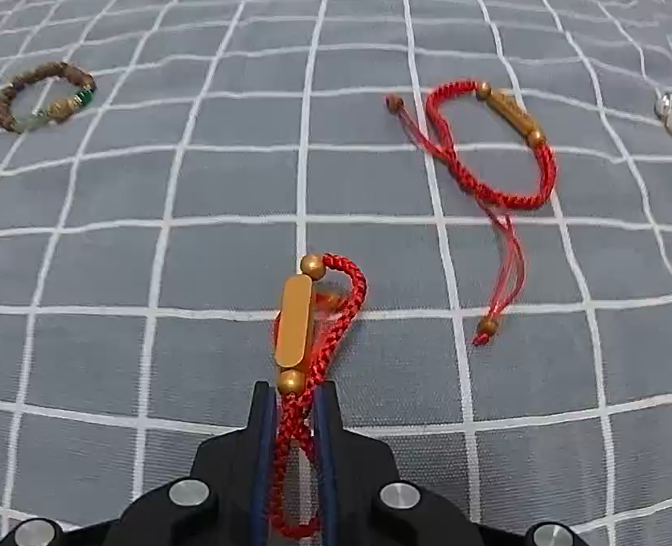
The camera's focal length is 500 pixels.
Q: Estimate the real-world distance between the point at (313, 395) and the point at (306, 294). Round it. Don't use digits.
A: four centimetres
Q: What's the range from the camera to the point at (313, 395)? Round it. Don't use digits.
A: eleven centimetres
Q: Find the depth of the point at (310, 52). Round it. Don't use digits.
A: twenty-three centimetres
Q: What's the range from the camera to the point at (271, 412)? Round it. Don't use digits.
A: ten centimetres
